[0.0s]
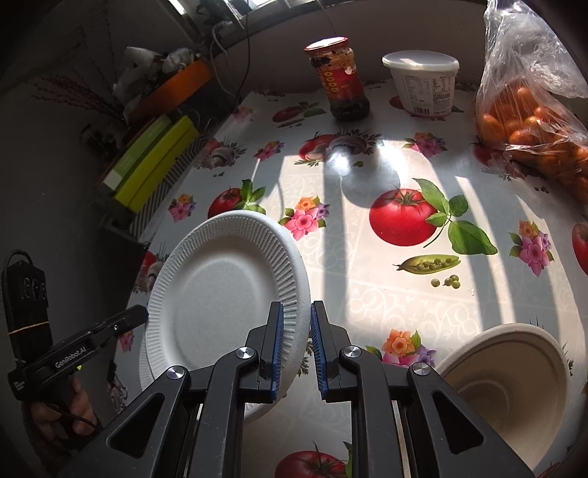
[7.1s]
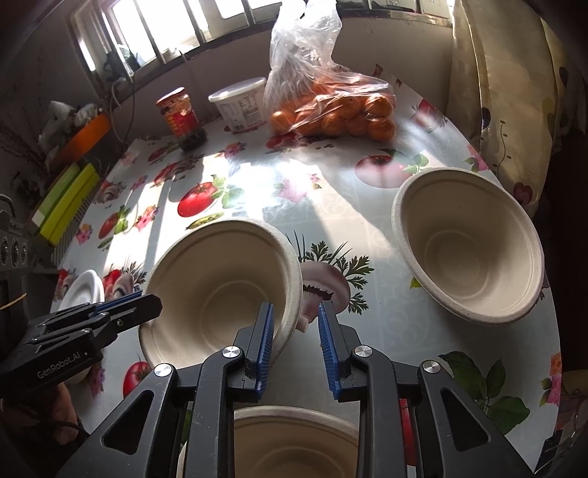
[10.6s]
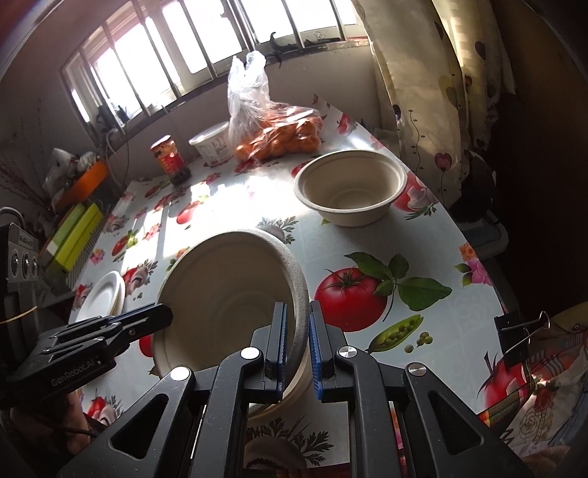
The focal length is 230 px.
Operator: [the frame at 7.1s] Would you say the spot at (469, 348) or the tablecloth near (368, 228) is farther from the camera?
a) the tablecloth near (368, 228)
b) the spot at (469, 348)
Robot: a
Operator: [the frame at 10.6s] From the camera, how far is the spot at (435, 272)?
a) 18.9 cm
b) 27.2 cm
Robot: a
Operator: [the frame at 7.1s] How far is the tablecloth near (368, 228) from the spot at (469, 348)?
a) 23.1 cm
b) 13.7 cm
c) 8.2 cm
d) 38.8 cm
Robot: b
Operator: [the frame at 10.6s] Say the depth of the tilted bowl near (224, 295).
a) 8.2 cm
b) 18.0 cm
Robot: b
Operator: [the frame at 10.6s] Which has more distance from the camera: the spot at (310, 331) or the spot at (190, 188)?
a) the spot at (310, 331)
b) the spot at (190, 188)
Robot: b
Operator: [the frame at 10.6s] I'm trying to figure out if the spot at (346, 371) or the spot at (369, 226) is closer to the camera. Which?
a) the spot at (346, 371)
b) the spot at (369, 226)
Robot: a
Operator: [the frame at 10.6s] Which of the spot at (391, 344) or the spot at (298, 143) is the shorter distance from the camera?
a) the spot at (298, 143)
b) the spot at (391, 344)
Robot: b
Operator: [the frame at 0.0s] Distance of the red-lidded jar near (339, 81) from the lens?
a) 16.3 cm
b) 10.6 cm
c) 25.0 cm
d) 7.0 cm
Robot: c
